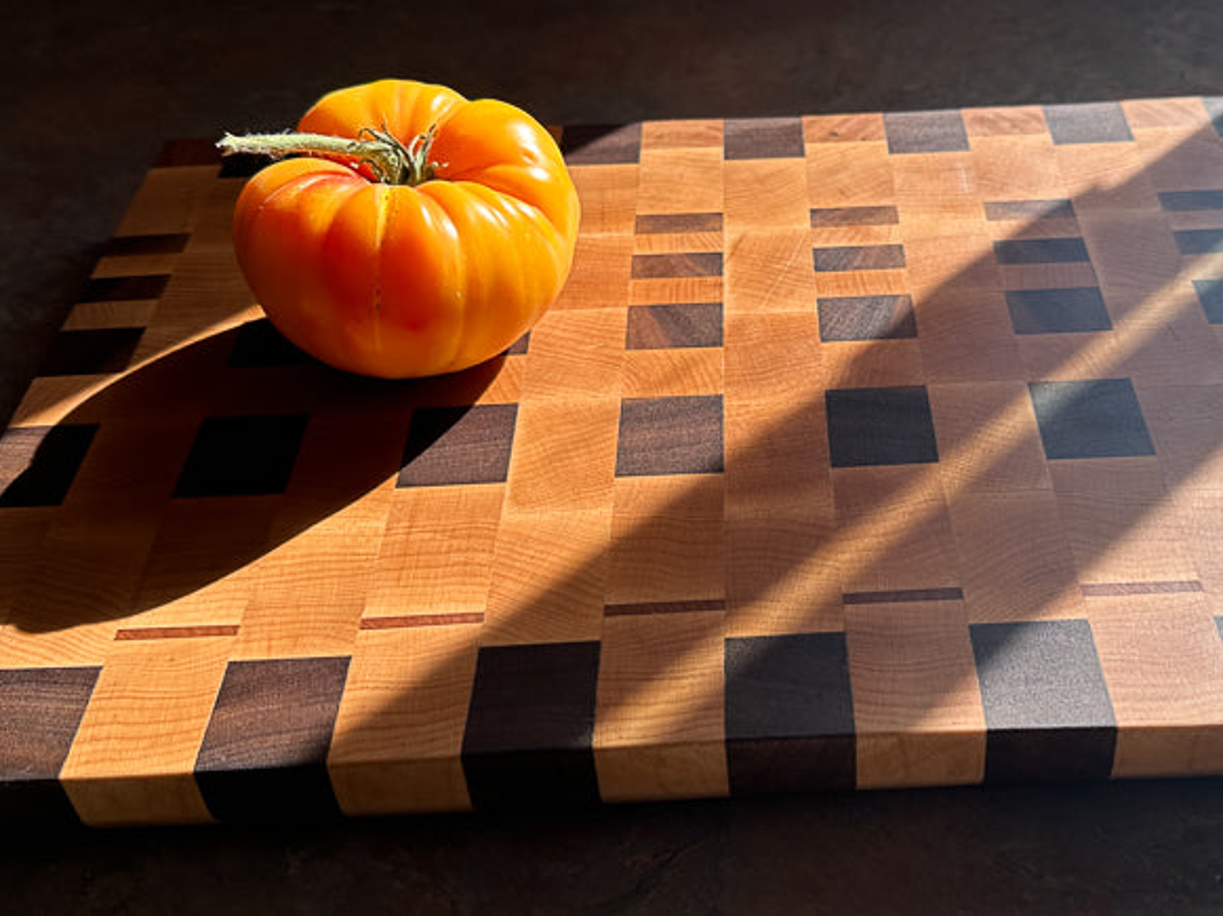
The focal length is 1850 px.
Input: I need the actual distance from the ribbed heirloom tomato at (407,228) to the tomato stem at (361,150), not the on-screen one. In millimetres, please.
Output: 38 millimetres
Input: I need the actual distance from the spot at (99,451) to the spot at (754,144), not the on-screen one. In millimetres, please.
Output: 271 millimetres
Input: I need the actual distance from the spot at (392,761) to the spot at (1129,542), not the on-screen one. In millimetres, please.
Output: 217 millimetres
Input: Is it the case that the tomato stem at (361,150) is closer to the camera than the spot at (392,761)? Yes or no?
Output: No
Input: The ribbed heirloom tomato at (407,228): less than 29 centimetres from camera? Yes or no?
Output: No
